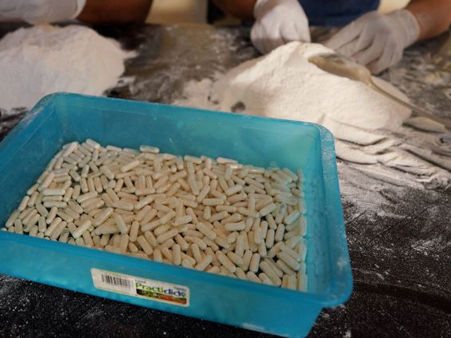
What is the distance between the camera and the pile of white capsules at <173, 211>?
445 mm.

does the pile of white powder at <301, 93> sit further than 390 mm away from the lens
Yes.

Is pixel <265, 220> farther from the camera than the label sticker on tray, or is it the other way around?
Pixel <265, 220>.

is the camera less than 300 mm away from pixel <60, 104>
No.

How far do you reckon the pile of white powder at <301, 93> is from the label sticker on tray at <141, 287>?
336 mm.

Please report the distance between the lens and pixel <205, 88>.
667 mm.

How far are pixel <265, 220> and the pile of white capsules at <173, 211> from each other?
85 mm.

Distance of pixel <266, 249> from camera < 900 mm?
Yes.

